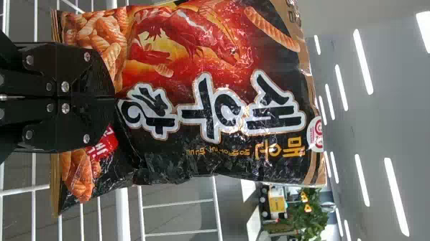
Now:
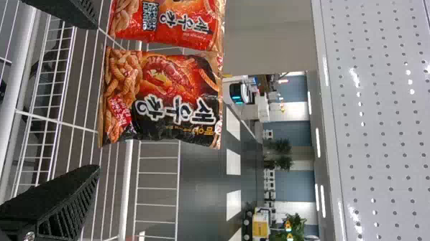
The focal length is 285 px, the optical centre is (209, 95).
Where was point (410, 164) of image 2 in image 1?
out of view
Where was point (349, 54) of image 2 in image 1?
out of view
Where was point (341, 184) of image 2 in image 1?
out of view
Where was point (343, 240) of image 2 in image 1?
out of view
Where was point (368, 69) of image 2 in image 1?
out of view
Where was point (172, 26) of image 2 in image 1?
out of view
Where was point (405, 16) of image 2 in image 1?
out of view
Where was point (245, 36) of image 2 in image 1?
hidden
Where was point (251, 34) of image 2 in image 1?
out of view
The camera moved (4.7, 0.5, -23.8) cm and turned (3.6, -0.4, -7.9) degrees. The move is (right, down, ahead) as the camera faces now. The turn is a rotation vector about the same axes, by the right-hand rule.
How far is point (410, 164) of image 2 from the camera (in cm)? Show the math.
Match in image 1: out of view, so can't triangulate
Depth by eye ≈ 40.5 cm
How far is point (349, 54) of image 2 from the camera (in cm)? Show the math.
Match in image 1: out of view, so can't triangulate
Depth by eye ≈ 47.2 cm
